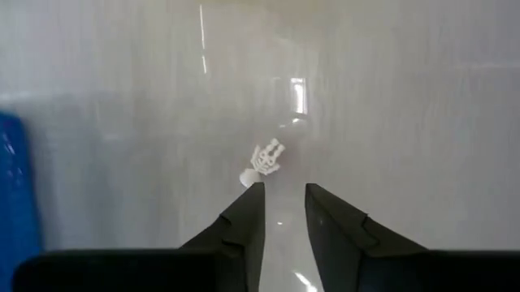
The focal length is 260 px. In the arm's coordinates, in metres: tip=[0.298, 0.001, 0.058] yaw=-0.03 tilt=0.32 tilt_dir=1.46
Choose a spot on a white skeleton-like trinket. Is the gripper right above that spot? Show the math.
White skeleton-like trinket: pixel (264, 159)
Going straight down, the gripper lands at: (275, 174)
Offset right in the picture ~ -0.007 m
Offset up in the picture ~ 0.010 m
Picture right, in the arm's axes = (cos(yaw), sin(yaw)) = (cos(-0.03), sin(-0.03)) = (1.000, -0.030)
Picture up, in the arm's axes = (-sin(yaw), cos(yaw)) = (0.030, 1.000)
Move = offset right * picture right + offset up * picture up = -0.007 * (1.000, -0.030) + 0.010 * (0.030, 1.000) = (-0.007, 0.010) m
Goal = tip + move = (0.298, 0.001) + (-0.007, 0.010) = (0.291, 0.011) m
Length of the move = sqrt((-0.007)**2 + 0.010**2) = 0.012 m
Lined up (within 0.02 m)? 0.012 < 0.02, so yes
